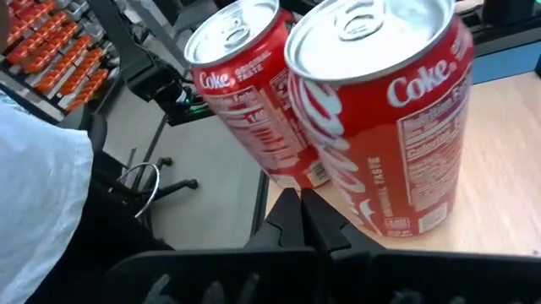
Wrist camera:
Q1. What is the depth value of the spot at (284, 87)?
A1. approx. 128 mm

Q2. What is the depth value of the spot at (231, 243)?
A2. approx. 1432 mm

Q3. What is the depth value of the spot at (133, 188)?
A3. approx. 1964 mm

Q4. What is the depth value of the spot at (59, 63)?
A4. approx. 2902 mm

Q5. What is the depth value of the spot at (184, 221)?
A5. approx. 1661 mm

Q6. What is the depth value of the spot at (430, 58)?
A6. approx. 77 mm

